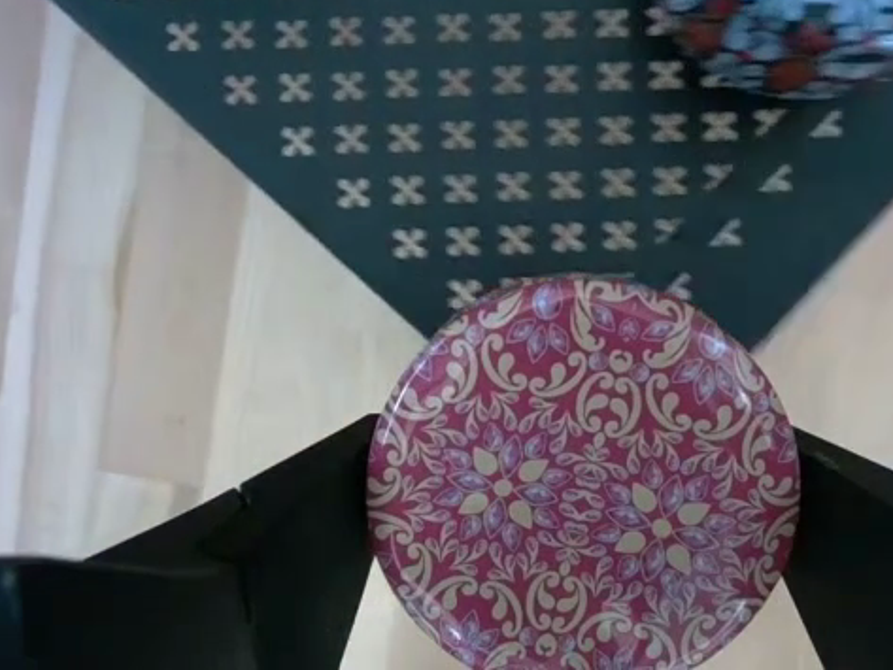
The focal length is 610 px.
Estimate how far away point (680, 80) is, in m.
0.131
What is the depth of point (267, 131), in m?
0.129
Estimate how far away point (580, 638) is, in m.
0.086
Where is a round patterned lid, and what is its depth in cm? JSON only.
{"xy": [584, 469], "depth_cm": 8.3}
